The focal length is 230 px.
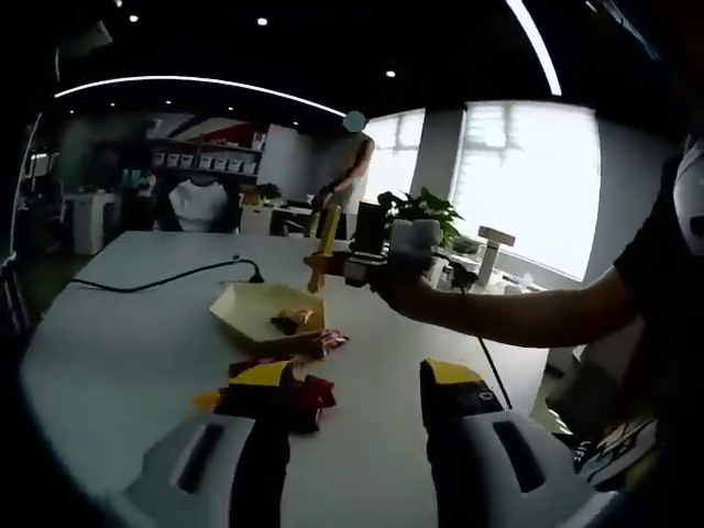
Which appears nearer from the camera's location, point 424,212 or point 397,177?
point 424,212

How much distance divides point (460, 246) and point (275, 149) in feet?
14.286

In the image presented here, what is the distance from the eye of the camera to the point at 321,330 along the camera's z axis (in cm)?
34.5

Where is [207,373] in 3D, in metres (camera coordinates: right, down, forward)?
(-0.192, 0.142, 0.220)

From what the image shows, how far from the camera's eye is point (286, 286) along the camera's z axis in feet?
1.552

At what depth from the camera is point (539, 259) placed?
1.721m

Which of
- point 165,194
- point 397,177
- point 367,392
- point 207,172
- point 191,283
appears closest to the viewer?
point 367,392

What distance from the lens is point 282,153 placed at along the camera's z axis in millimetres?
4487

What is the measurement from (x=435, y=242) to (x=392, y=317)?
0.850 feet

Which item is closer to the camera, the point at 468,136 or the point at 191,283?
the point at 191,283

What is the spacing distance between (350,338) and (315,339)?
0.083 metres

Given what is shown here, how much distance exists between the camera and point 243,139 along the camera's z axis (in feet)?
13.007

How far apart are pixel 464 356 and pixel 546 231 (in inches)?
81.67

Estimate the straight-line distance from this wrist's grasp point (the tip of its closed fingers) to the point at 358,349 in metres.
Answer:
0.262

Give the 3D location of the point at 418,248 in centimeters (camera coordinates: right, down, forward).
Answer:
(8.2, -1.7, 31.0)

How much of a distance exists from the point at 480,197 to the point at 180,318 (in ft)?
8.673

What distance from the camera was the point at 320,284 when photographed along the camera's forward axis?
360 millimetres

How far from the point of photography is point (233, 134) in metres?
3.820

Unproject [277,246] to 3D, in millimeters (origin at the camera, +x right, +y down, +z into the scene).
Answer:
(-334, -57, 909)

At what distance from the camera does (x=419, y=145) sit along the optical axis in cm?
279.0

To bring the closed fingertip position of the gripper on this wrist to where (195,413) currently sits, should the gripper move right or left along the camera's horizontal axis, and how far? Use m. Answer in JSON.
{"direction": "left", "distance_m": 0.171}

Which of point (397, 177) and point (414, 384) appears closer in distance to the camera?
point (414, 384)

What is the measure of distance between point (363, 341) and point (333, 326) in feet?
0.219

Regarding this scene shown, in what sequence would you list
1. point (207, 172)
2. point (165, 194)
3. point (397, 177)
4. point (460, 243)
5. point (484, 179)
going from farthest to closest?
point (207, 172) > point (397, 177) > point (484, 179) > point (460, 243) > point (165, 194)

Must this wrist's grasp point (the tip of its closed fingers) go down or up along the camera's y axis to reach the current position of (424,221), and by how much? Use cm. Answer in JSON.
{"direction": "up", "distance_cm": 10.4}

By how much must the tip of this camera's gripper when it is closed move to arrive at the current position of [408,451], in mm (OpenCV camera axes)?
(56, 154, 56)

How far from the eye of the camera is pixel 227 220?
0.996m
